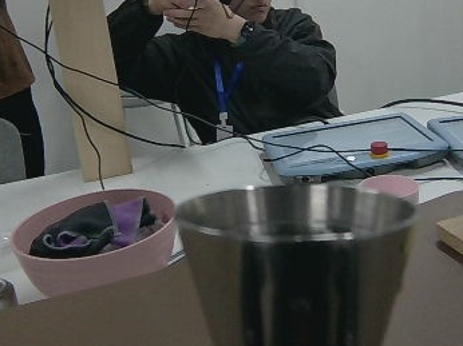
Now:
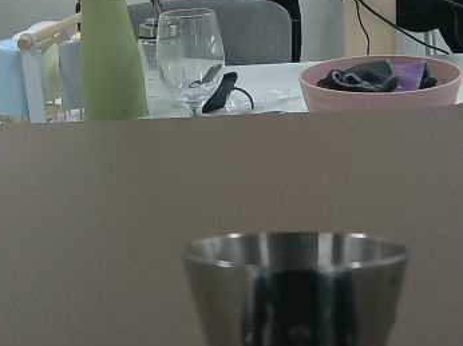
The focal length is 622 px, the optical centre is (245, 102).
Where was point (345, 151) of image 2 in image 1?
out of view
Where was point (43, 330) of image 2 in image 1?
out of view
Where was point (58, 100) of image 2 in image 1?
out of view
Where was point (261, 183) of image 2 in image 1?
out of view
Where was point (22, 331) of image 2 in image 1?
out of view
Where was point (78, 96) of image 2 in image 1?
out of view
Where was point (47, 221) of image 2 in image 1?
out of view
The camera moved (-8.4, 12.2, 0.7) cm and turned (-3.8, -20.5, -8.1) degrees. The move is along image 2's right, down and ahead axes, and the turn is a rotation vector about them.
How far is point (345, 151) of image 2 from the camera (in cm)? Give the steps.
In image 1: out of view, so can't triangulate
Depth by eye ≈ 49.8 cm
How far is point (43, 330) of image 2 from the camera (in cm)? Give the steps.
In image 1: out of view, so can't triangulate
Depth by eye ≈ 30.1 cm
